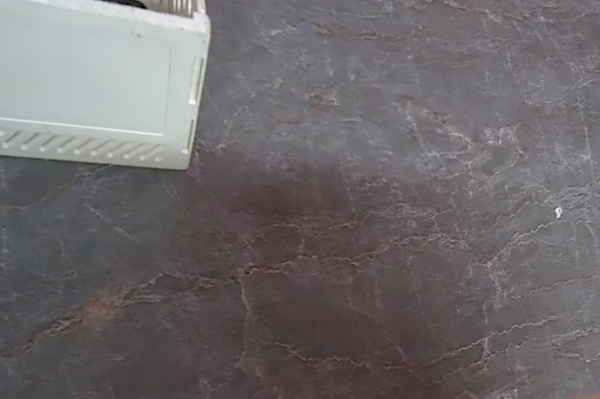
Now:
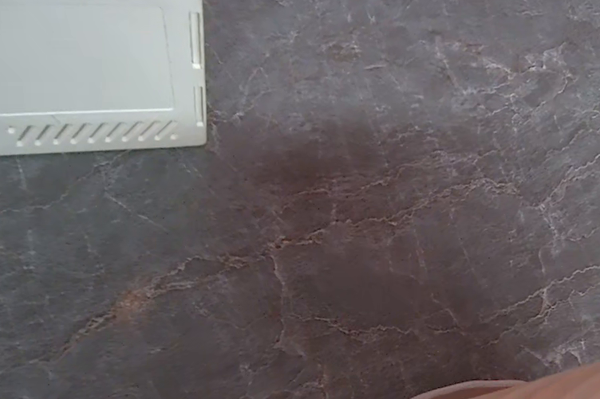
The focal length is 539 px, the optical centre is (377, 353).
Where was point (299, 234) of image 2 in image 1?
[267, 263]
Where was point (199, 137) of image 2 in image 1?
[182, 162]
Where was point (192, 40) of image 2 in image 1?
[193, 79]
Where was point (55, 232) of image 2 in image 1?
[30, 233]
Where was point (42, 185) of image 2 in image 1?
[22, 187]
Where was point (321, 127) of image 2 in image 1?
[296, 168]
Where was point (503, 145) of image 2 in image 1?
[459, 205]
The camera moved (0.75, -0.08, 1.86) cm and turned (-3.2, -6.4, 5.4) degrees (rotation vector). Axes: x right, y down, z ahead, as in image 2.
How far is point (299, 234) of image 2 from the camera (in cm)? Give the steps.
Match in image 1: (267, 263)
Lens distortion: small, but non-square pixels can throw off triangulation
Estimated depth ≈ 24.7 cm
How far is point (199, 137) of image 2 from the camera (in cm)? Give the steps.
Match in image 1: (182, 162)
Lens distortion: small, but non-square pixels can throw off triangulation
Estimated depth ≈ 23.3 cm
